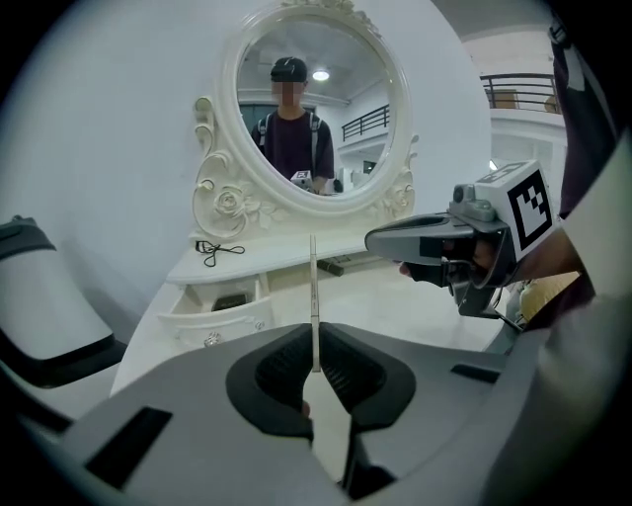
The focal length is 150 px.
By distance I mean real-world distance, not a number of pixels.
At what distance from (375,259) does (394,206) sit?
19.3 cm

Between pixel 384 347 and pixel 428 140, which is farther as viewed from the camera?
pixel 428 140

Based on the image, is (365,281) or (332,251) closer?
(332,251)

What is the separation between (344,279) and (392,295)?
0.123m

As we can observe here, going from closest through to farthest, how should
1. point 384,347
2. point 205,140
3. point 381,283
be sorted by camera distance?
point 384,347 → point 205,140 → point 381,283

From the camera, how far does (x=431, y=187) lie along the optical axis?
505 millimetres

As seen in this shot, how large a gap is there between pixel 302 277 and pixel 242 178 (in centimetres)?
27.1

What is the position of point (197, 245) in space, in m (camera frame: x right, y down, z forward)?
(-0.233, -0.012, 0.256)

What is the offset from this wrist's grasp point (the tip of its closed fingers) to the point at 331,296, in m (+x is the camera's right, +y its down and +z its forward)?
(0.028, 0.045, 0.205)

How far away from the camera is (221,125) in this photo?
0.698ft

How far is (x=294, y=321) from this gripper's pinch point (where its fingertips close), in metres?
0.166

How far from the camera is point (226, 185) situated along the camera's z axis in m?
0.273

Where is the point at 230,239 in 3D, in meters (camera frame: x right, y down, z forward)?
(-0.197, -0.028, 0.324)

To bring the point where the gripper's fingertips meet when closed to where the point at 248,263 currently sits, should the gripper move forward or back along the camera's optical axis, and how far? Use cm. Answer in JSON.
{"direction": "forward", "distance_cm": 14.5}

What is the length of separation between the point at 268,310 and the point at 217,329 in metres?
0.075

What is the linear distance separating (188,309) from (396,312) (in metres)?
0.392

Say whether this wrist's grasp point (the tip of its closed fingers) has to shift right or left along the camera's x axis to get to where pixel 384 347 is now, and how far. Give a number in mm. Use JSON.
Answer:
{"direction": "right", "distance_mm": 28}

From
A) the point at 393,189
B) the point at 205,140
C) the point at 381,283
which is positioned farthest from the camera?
the point at 393,189

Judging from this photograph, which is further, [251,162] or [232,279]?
[251,162]

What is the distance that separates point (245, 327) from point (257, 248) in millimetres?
171

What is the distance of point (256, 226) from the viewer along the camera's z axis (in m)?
0.340

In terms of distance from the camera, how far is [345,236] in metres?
0.396

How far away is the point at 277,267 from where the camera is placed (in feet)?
0.860

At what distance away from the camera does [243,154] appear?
25.4 cm

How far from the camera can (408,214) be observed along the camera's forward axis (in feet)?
1.628

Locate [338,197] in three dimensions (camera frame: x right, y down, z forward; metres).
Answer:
(0.062, -0.144, 0.380)

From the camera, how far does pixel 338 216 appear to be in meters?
0.399
